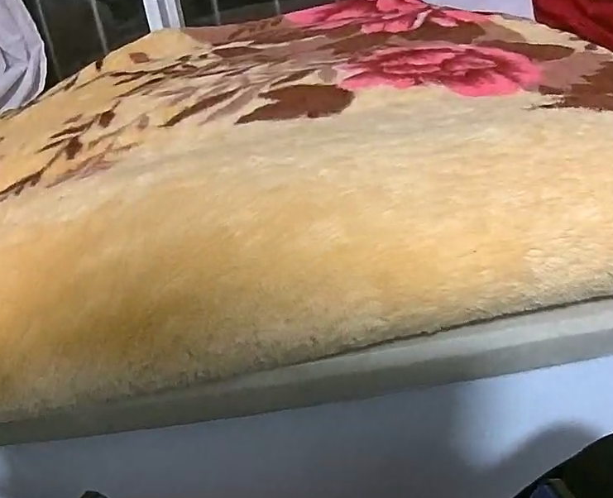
Would the spot at x=487, y=31 be farther from the viewpoint than the spot at x=237, y=168? (Y/N) Y
How far into the scene is the spot at x=24, y=148, counting from the camera? Report lengths in inches. Reply in plain English. Approximately 18.4 in.
Could you estimate how far the spot at x=234, y=329 is from the camera? Report lengths in inches. Reply in plain English. About 7.8 in.
Report the point-to-point distance between the spot at x=24, y=148 and the spot at x=69, y=164. Report lengths in inches. Reply in plain English. They're about 4.2 in apart.
What distance separates the spot at x=452, y=17 from the camera? Report lengths in inches. Reply in plain English. Somewhere near 25.2 in.
please estimate depth for the spot at x=270, y=224
Report lengths in inches. Reply in plain English. Maybe 8.0 in.
